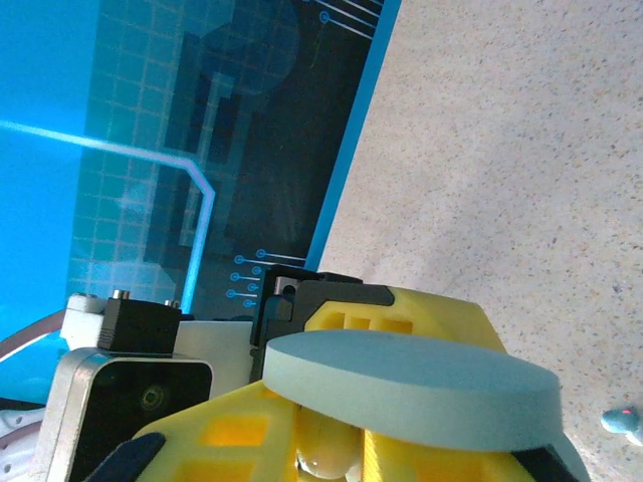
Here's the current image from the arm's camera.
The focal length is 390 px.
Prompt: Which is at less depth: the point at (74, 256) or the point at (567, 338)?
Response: point at (567, 338)

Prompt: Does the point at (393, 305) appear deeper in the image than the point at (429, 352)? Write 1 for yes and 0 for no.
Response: 1

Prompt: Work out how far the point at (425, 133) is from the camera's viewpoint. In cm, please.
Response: 52.1

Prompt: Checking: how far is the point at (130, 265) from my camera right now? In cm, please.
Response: 67.5

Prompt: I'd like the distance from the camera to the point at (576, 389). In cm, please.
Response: 31.3

